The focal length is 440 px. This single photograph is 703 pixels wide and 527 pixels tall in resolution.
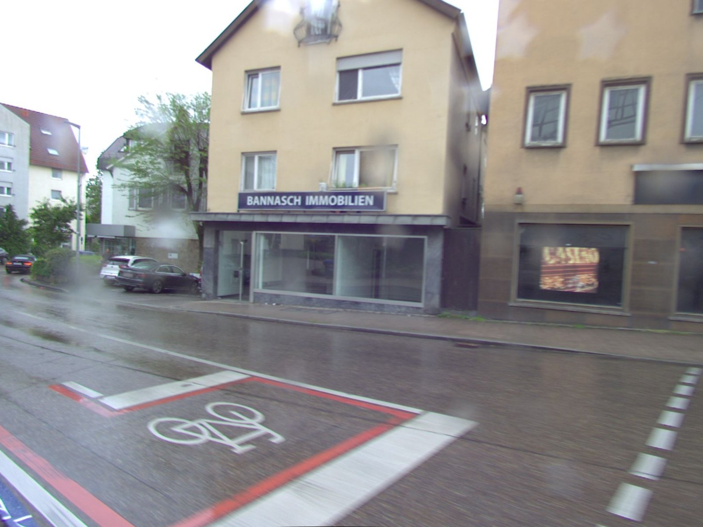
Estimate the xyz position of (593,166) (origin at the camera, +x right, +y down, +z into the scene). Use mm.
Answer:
(6048, -2360, 11213)

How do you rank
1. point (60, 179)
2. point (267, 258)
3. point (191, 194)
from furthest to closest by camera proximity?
point (60, 179) > point (191, 194) > point (267, 258)

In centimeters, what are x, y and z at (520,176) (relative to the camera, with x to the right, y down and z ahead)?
(450, -224, 1184)

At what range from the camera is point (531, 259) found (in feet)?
38.9

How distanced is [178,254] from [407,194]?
710 inches

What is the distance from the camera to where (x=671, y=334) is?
10.5 meters

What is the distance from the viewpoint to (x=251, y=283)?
15183mm

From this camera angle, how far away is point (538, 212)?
11.7 m

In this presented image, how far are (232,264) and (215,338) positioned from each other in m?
2.81

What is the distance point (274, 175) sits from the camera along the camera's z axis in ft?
49.6

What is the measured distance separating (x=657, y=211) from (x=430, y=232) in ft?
17.8

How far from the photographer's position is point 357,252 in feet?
50.3

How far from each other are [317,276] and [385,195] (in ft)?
36.5

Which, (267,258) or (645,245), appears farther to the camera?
(267,258)

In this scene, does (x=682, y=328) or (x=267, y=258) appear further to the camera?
(x=267, y=258)

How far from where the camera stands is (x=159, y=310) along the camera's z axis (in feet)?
44.9

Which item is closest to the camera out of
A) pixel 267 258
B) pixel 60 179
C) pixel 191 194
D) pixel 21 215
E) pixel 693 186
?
pixel 693 186

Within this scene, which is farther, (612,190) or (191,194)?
(191,194)

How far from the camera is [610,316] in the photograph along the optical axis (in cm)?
1116

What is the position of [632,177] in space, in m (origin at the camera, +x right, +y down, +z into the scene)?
(6.78, -2.03, 10.85)

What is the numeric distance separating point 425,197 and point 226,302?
7994mm

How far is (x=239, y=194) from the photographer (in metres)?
14.8

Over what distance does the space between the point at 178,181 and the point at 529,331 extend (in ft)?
62.2
